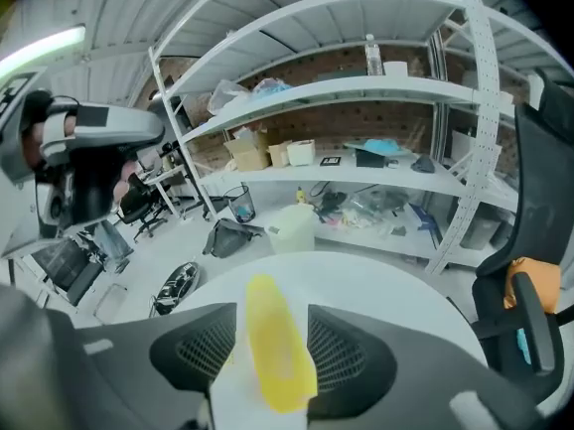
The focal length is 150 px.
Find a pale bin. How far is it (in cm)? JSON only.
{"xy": [291, 227], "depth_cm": 73.5}
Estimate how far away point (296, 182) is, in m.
1.46
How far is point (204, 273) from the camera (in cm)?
116.4
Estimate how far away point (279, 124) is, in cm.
118.0
